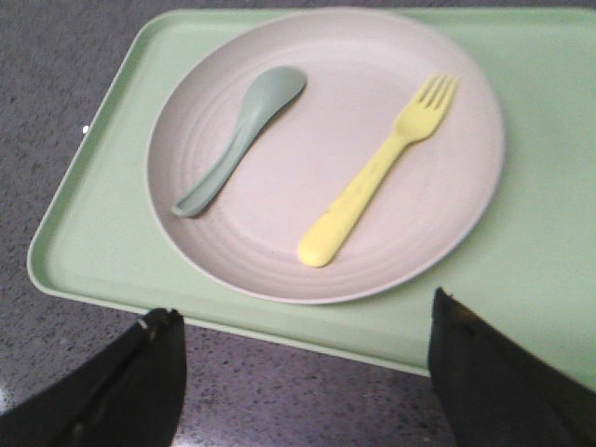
Question: Give me the depth of pixel (315, 206).
Answer: approximately 29.8 cm

Question: How far from the camera would you say pixel (406, 267) is?
Answer: approximately 25.2 cm

Question: How far back from the lens is pixel (461, 77)?
Answer: approximately 29.6 cm

